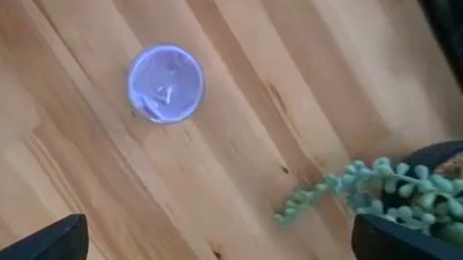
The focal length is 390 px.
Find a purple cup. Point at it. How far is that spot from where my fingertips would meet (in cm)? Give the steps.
Where the fingertips would meet: pixel (229, 227), depth ≈ 10.9 cm
Purple cup: pixel (165, 82), depth ≈ 25.8 cm
Forward = object depth − fingertip depth = 25.8 − 10.9 = 14.9 cm
Right of the fingertips ≈ -2.8 cm
Down from the fingertips ≈ -7.0 cm
Distance = √(forward² + right² + down²) = √(14.9² + (-2.8)² + (-7.0)²) = 16.7 cm
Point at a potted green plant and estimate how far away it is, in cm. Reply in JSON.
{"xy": [435, 190], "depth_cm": 24.0}
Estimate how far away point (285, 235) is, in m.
0.320
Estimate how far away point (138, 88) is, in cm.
25.9
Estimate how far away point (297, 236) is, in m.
0.320
